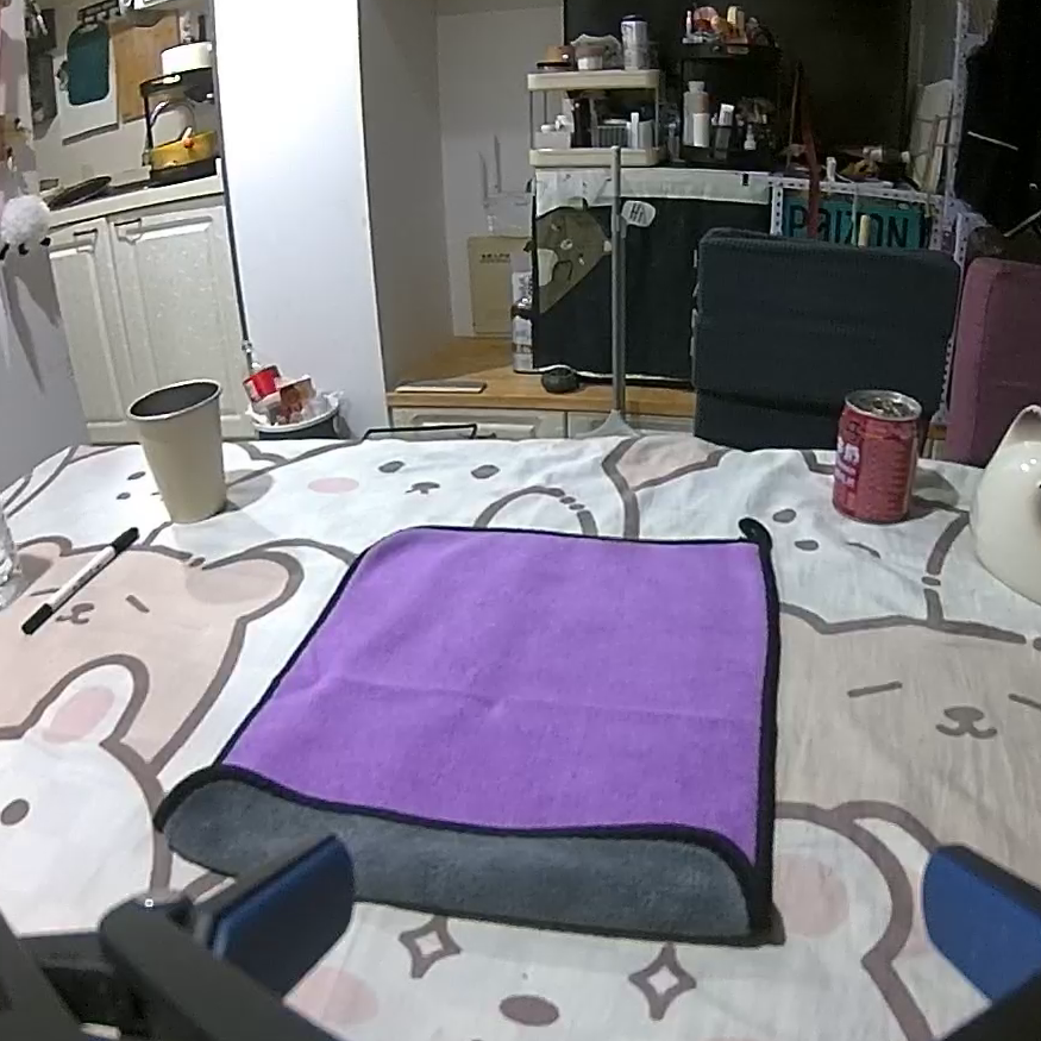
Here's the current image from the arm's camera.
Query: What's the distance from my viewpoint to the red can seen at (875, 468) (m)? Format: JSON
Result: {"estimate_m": 0.64}
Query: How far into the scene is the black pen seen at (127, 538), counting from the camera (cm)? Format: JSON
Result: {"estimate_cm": 64}
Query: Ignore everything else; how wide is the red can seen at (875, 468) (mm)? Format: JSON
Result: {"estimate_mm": 60}
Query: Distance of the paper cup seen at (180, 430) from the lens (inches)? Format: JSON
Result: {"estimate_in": 24}
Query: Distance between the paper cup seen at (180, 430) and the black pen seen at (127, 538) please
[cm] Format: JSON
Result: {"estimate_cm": 10}
